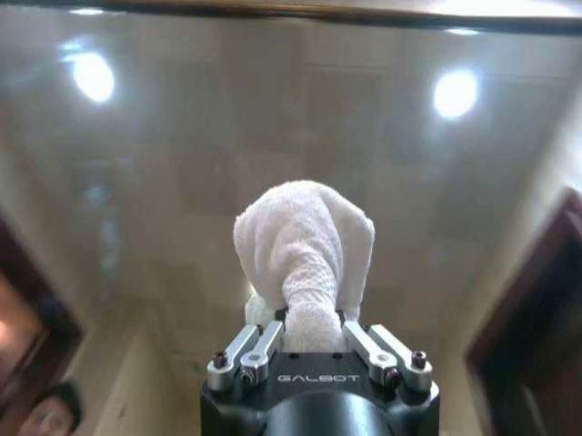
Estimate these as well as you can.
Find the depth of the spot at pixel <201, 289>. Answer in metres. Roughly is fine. 1.8
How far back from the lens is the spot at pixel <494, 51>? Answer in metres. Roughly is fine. 0.9
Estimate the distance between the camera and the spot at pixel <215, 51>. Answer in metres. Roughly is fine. 1.0
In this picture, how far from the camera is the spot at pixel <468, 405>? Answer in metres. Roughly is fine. 1.4
